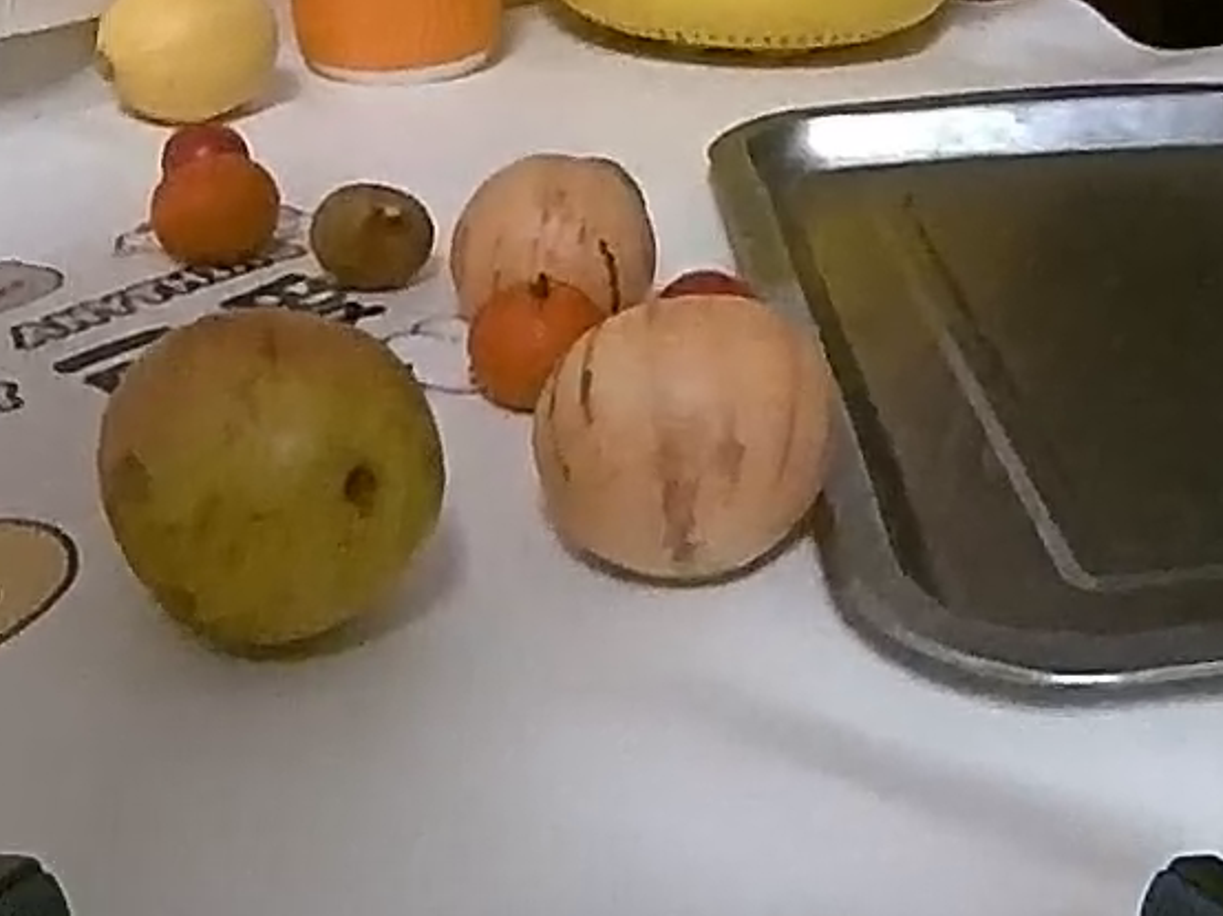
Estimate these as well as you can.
The width across the big yellow fruit near x=272, y=473 works out to two inches.
Measured from the camera, the closer of the big yellow fruit near x=272, y=473 and the metal tray near x=1204, y=382 is the big yellow fruit.
